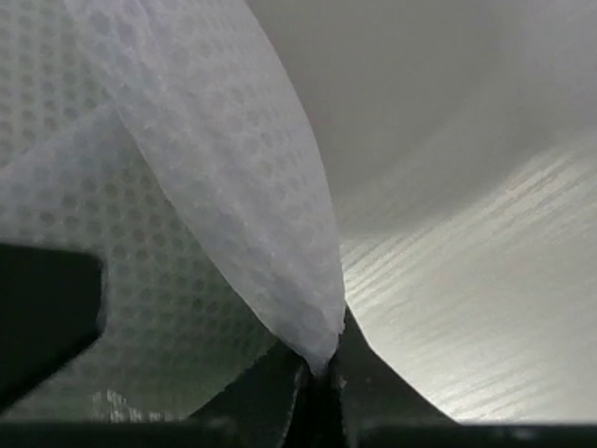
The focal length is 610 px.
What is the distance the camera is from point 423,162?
0.191 m

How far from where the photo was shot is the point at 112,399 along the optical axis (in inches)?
4.75

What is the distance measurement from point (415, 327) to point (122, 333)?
0.134 meters

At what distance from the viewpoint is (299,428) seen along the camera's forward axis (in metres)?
0.075

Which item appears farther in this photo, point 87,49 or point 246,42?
point 246,42

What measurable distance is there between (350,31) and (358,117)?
0.089 ft

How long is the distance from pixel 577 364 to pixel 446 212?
67mm

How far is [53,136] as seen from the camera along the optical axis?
0.378ft

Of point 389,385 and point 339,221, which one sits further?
point 339,221

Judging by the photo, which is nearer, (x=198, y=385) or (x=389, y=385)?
(x=389, y=385)

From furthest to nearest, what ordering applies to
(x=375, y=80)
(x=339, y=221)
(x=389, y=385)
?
1. (x=339, y=221)
2. (x=375, y=80)
3. (x=389, y=385)

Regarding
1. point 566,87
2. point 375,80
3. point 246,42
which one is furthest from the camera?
point 375,80

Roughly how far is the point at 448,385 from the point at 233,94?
6.57 inches

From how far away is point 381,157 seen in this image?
0.199 meters

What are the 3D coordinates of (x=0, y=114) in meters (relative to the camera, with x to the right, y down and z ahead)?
(-0.056, -0.020, 0.116)

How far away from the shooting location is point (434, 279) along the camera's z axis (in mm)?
211

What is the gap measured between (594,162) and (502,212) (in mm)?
32

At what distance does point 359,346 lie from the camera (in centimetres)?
11.2

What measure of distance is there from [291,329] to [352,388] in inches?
0.85

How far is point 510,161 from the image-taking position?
0.175 metres

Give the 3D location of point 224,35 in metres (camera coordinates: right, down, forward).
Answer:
(-0.013, -0.034, 0.110)

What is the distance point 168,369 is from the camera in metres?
0.123

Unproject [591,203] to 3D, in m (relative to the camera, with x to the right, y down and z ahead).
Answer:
(0.083, -0.006, 0.168)
